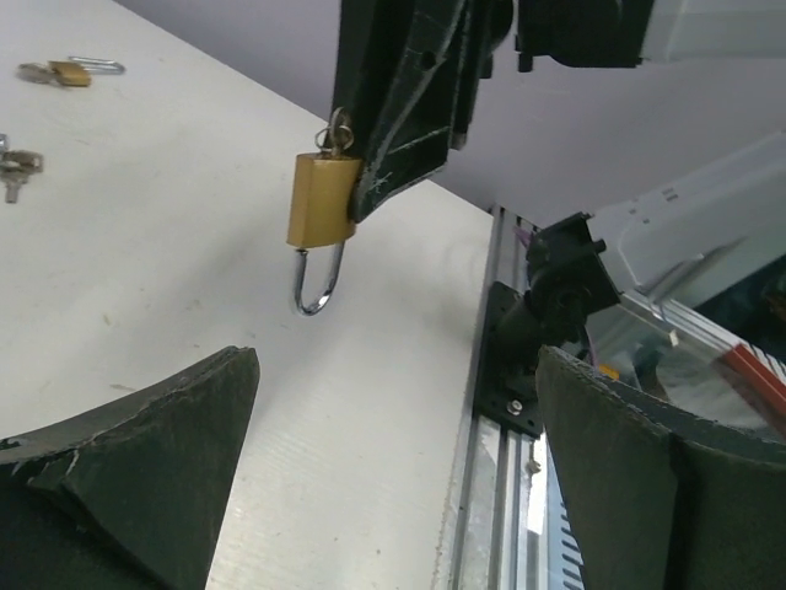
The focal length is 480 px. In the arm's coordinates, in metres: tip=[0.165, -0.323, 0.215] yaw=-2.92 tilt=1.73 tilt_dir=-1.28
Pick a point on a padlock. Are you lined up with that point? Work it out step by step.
Padlock: at (326, 177)
Going straight down, the gripper lands at: (251, 574)
Error right in the picture: about -0.035 m, after correcting for the viewing angle (in raw pixels, the point is right of the landing spot)
Error up in the picture: about 0.088 m
Picture right, in the arm's axes = (cos(yaw), sin(yaw)) = (cos(-2.92), sin(-2.92)) = (-0.976, -0.220)
Picture up, in the arm's axes = (-sin(yaw), cos(yaw)) = (0.220, -0.976)
Move = error right * picture right + error up * picture up = -0.035 * (-0.976, -0.220) + 0.088 * (0.220, -0.976) = (0.054, -0.078) m
Goal = tip + move = (0.165, -0.323) + (0.054, -0.078) = (0.219, -0.401) m
Length of the move = sqrt(0.054^2 + (-0.078)^2) = 0.095 m
Lined up (within 0.02 m)? 0.095 >= 0.02, so no
